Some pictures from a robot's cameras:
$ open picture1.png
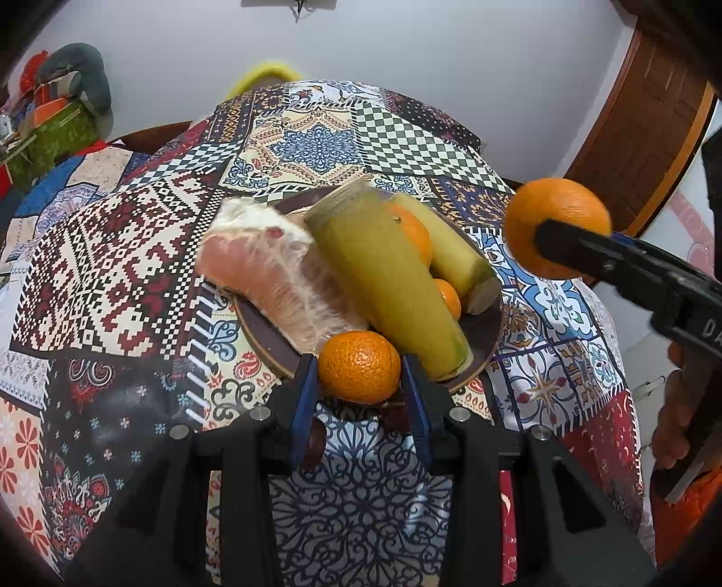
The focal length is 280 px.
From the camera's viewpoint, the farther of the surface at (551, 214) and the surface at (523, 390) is the surface at (523, 390).
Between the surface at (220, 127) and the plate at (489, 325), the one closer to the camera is the plate at (489, 325).
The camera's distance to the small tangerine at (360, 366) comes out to 10.6 centimeters.
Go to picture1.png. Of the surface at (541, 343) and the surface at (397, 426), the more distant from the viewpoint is the surface at (541, 343).
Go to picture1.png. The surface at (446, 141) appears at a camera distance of 47.7 centimeters.
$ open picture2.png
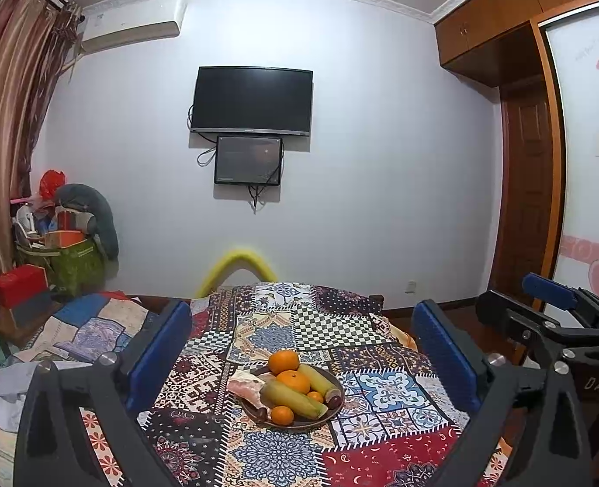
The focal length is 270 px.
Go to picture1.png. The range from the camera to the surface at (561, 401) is 15.5 centimeters.
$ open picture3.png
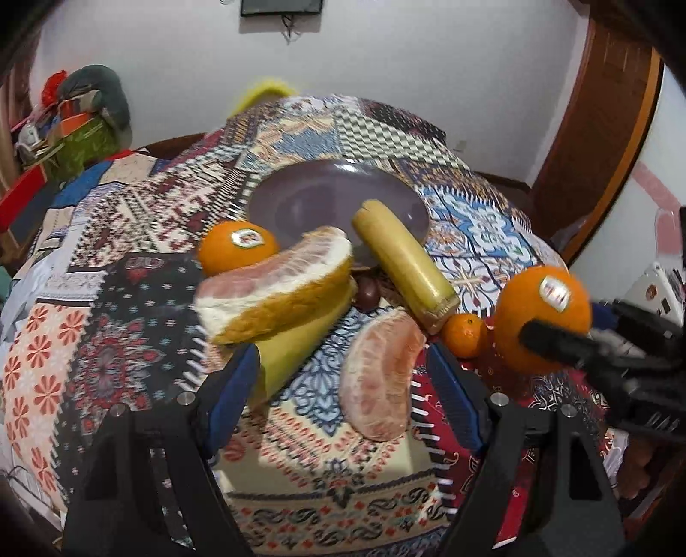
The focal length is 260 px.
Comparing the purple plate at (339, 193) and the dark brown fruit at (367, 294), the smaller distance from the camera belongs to the dark brown fruit.
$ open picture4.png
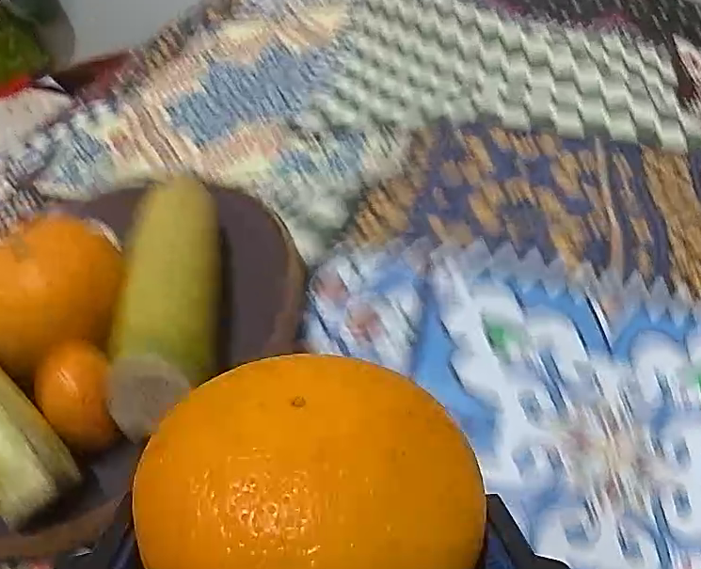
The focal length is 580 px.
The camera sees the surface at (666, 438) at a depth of 16.2 centimeters.
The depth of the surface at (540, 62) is 32.4 centimeters.
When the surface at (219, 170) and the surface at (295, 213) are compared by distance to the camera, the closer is the surface at (295, 213).
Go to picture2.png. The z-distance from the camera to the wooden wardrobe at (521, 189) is 157.8 centimeters.
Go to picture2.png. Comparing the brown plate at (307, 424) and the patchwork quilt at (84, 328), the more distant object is the patchwork quilt.
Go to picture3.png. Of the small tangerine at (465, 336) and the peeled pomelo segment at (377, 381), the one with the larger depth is the small tangerine.
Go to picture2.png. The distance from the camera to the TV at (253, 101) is 141.6 centimeters.
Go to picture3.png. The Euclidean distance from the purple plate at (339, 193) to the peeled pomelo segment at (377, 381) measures 22.4 centimeters.
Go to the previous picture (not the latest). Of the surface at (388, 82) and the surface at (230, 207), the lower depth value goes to the surface at (230, 207).
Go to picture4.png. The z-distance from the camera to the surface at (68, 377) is 16.7 centimeters.
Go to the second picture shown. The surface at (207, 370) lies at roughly 48.7 centimeters from the camera.
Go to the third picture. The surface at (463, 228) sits 28.8 centimeters from the camera.
